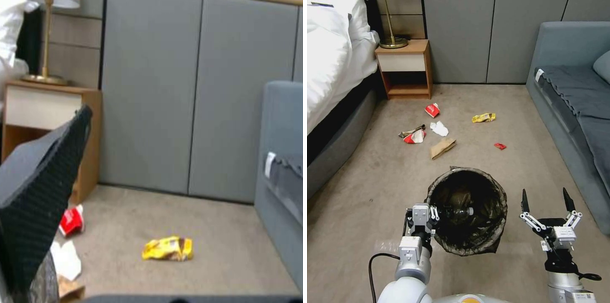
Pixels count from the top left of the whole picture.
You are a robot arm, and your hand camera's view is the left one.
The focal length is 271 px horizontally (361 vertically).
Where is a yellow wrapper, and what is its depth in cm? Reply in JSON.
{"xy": [169, 248], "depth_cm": 98.8}
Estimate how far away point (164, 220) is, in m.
1.290
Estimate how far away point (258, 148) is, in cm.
159.4
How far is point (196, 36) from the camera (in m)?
1.548
